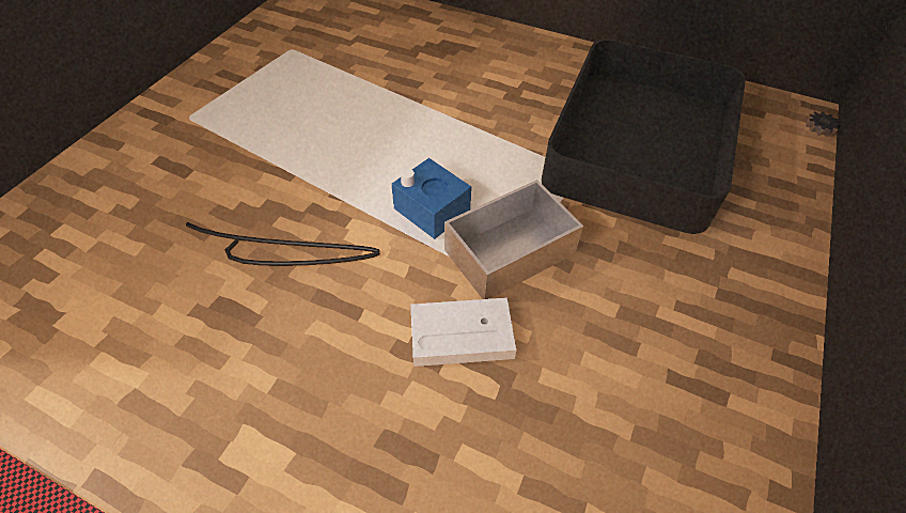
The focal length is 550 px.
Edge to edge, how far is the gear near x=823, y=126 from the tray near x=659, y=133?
12.2 cm

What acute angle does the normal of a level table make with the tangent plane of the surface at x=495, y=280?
0°

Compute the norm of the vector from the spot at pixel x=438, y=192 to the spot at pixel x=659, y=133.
39.0 cm

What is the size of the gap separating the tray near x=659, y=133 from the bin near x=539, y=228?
4.3 cm

